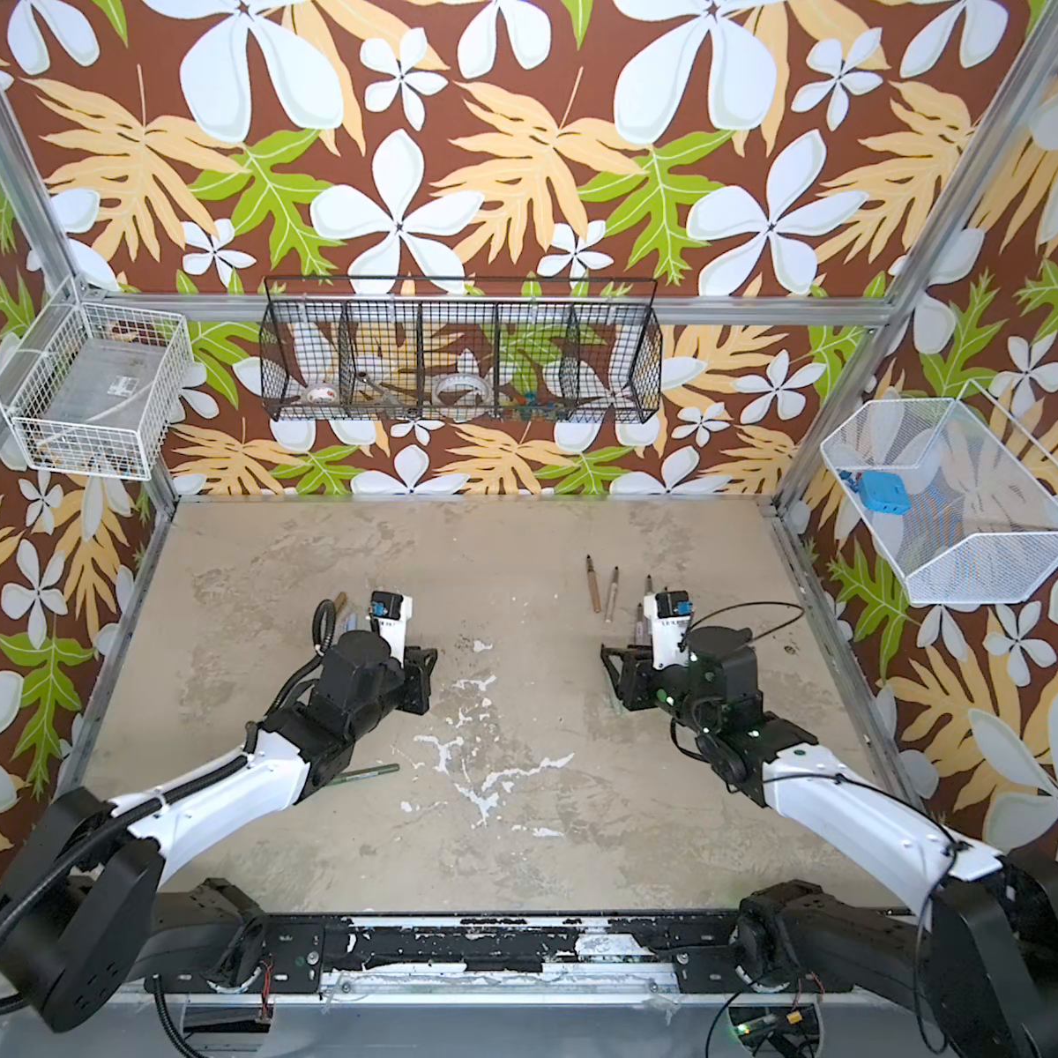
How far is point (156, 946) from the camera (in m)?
0.521
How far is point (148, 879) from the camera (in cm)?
42.7
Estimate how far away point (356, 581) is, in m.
1.115
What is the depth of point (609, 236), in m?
0.880
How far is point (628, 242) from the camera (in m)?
0.883
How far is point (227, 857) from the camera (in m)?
0.829
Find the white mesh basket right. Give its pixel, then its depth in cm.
(988, 512), 79.3 cm
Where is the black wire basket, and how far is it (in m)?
(349, 349), 0.979 m
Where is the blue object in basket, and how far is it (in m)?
(881, 491), 0.872 m
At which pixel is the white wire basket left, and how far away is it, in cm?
(95, 389), 86.9 cm
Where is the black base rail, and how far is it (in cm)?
(682, 957), 75.2 cm
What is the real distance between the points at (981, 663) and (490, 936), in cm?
69.3
